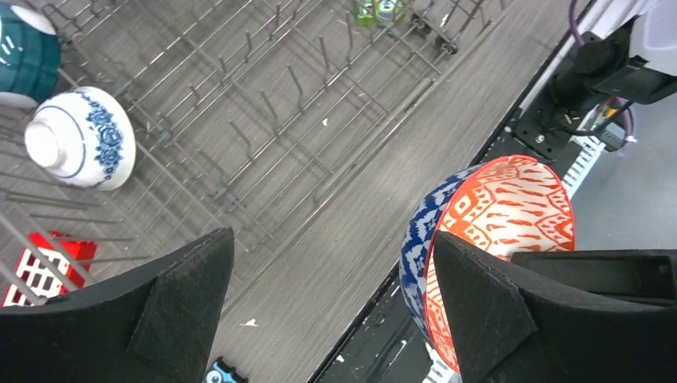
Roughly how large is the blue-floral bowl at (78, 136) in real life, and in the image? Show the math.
Real span ≈ 10.4 cm
Edge pixels: (61, 180), (111, 95)
Span in pixels = √((111 − 61)² + (180 − 95)²) = 99 px
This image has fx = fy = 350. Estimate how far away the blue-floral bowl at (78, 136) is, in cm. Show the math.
Depth = focal length × real span ÷ span in pixels = 350 × 10.4 ÷ 99 = 36.8 cm
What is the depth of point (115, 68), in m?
0.476
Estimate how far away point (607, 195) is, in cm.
47.2
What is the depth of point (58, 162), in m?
0.345
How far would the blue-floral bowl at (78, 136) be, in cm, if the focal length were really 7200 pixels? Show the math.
Depth = focal length × real span ÷ span in pixels = 7200 × 10.4 ÷ 99 = 756.4 cm
